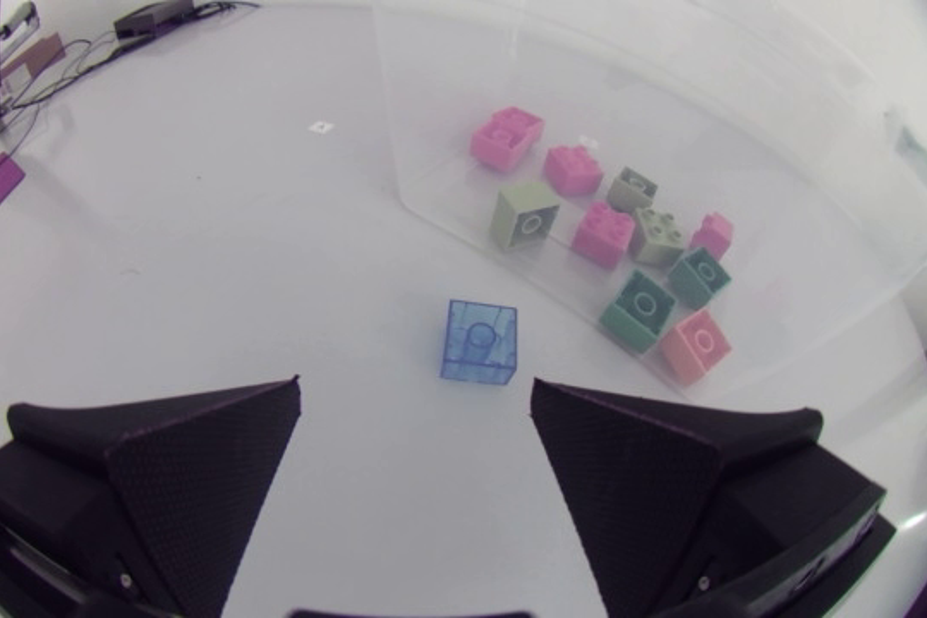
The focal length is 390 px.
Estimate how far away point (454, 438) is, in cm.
16.2
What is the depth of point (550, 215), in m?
0.168
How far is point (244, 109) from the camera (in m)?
0.322
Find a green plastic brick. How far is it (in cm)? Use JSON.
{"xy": [636, 315], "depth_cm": 17.1}
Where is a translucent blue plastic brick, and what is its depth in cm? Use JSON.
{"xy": [479, 340], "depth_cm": 16.7}
